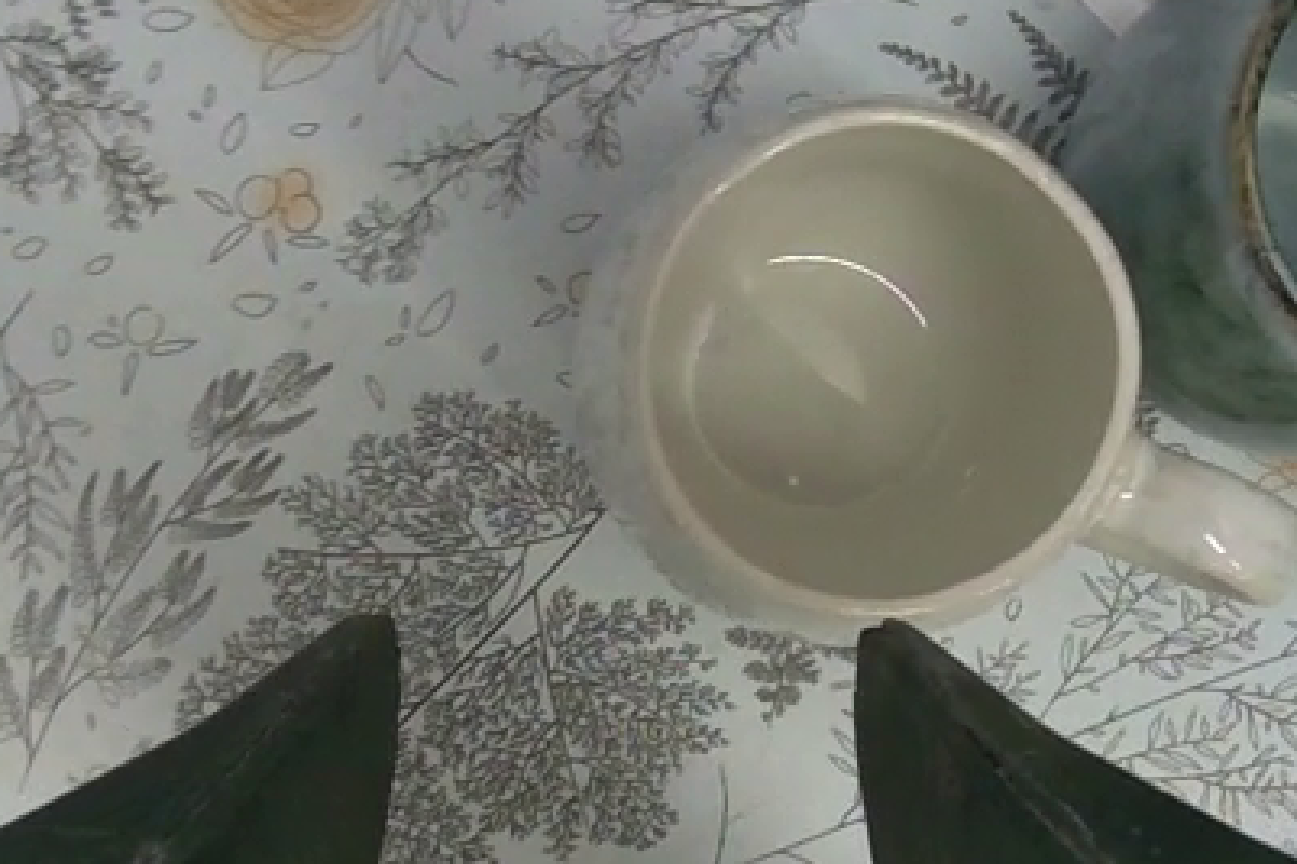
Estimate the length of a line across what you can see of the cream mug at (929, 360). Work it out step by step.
Actual size: about 7.8 cm
Opposite edges: (904, 109), (956, 620)
Size in pixels = sqrt((956 - 904)^2 + (620 - 109)^2) = 514 px
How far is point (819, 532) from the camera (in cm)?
28.3
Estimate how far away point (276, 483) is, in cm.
29.7
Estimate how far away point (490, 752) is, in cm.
29.9
